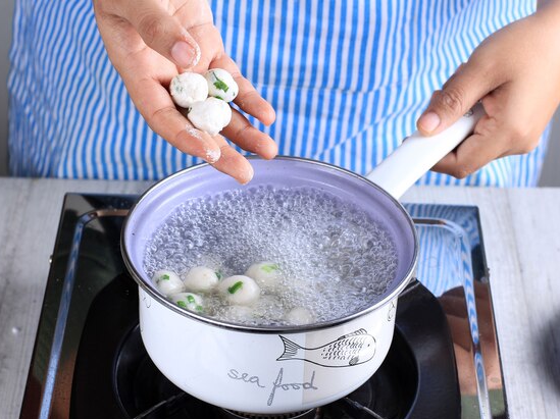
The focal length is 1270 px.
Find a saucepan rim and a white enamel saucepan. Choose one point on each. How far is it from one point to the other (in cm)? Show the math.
Saucepan rim: at (271, 327), depth ≈ 68.7 cm
White enamel saucepan: at (284, 350), depth ≈ 70.4 cm
Gap across the image ≈ 1.6 cm
Depth gap = 70.4 − 68.7 = 1.7 cm
Total distance = √(gap across the image² + depth gap²) = √(1.6² + 1.7²) = 2.3 cm
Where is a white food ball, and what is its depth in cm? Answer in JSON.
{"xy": [210, 115], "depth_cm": 82.8}
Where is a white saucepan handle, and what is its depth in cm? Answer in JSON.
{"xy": [421, 154], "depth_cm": 84.2}
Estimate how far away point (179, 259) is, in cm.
78.6
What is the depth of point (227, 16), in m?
1.10
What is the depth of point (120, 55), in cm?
90.4
